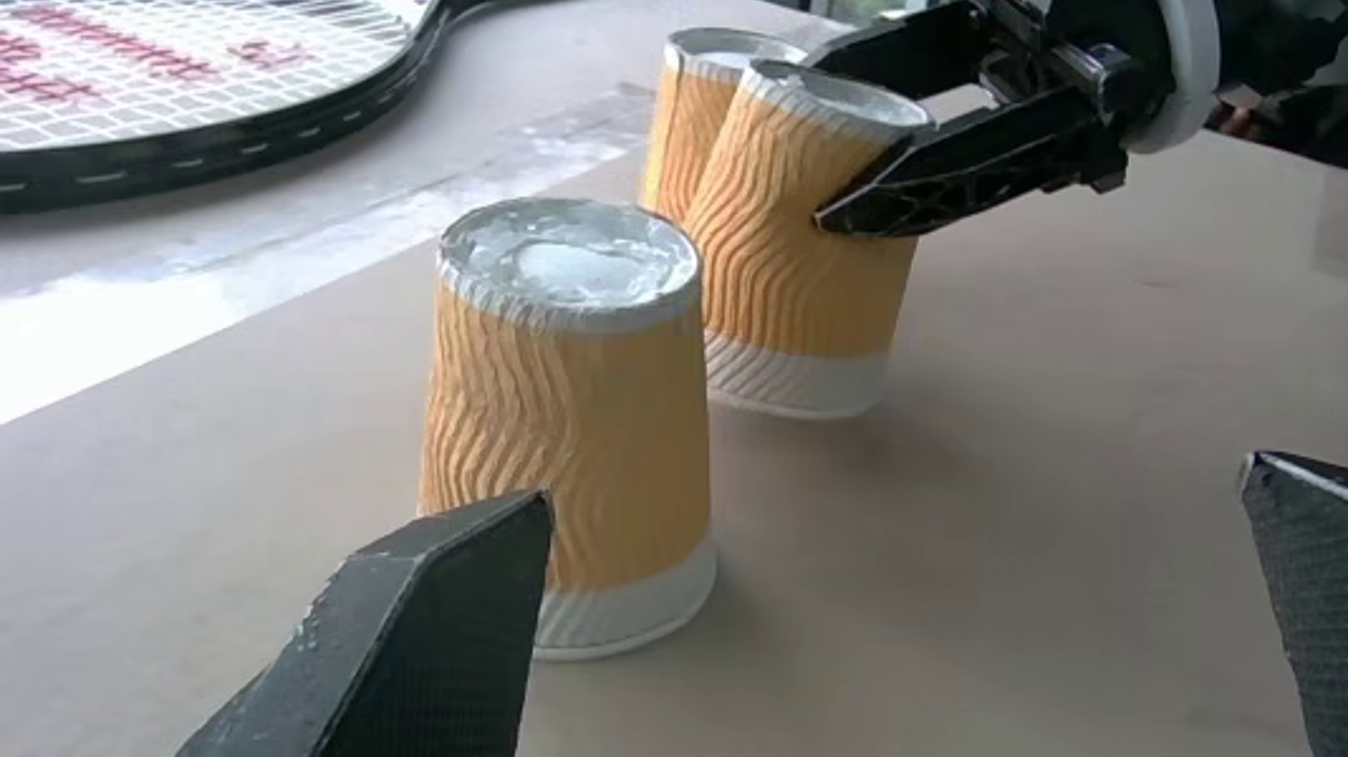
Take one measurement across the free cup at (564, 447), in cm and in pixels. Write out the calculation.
Real span: about 10.1 cm
Edge pixels: (552, 201), (575, 657)
Apparent span = sqrt((575 - 552)^2 + (657 - 201)^2) = 457 px
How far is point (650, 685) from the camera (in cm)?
21.7
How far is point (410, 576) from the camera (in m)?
0.073
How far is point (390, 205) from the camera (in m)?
0.381
